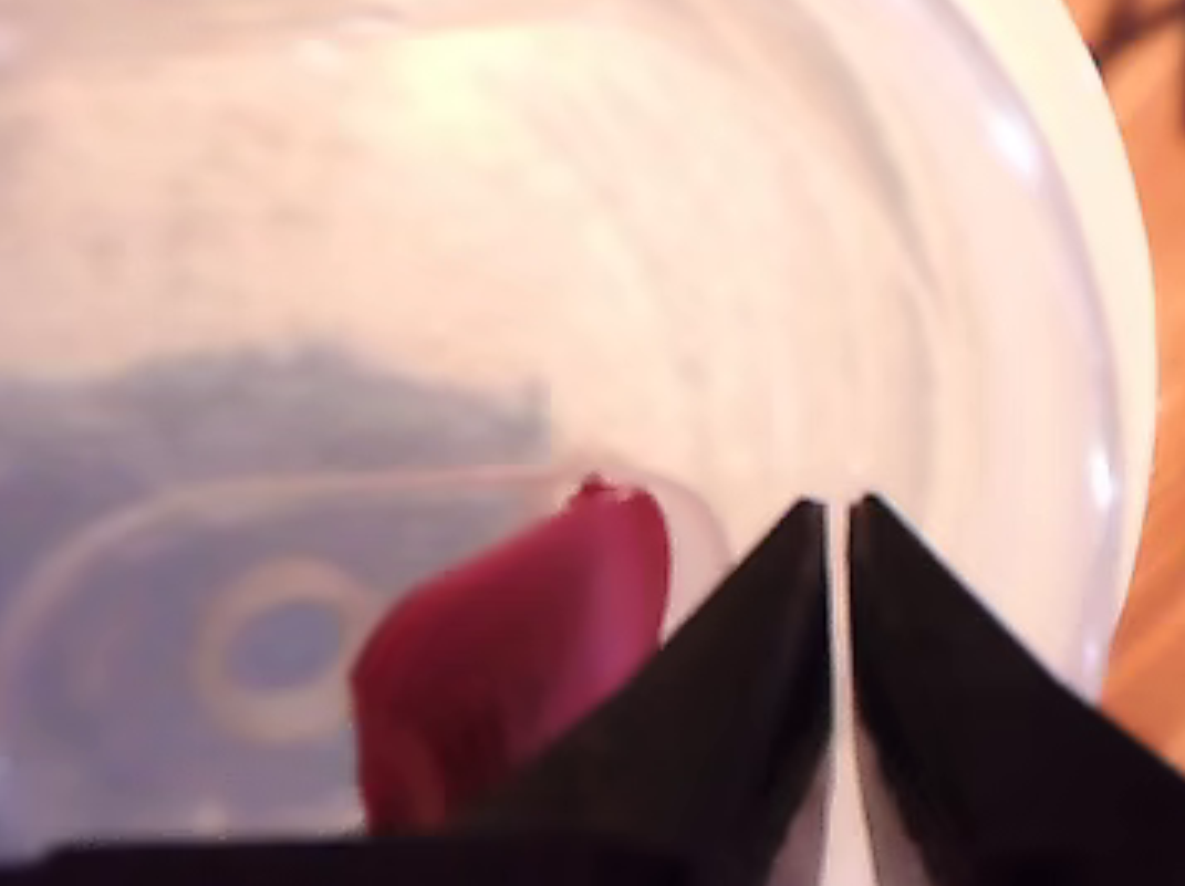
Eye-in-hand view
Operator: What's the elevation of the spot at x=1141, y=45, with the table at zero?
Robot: around 0.0cm
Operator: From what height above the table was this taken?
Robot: around 18.6cm
